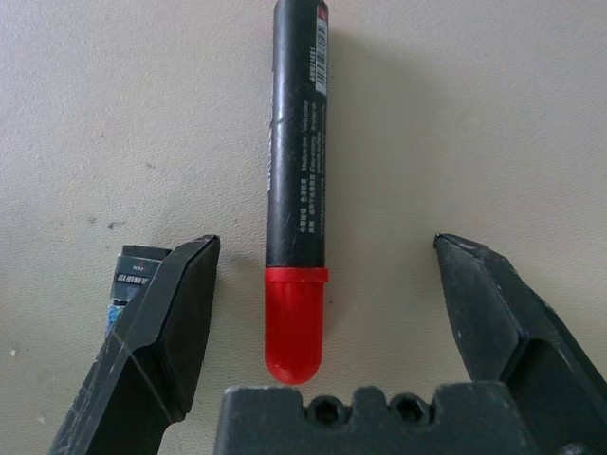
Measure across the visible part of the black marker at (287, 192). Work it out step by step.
Actual size ≈ 1.6 cm
Endpoints: (268, 192), (325, 192)
Size in the image = 325 - 268 = 57 px
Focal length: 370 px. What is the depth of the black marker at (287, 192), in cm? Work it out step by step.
Depth = focal length × actual size / size in the image = 370 × 1.6 / 57 = 10.4 cm
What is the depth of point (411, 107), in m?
0.121
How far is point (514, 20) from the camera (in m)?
0.125
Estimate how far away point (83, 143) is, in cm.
12.4
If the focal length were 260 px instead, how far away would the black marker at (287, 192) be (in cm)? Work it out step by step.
Depth = focal length × actual size / size in the image = 260 × 1.6 / 57 = 7.3 cm
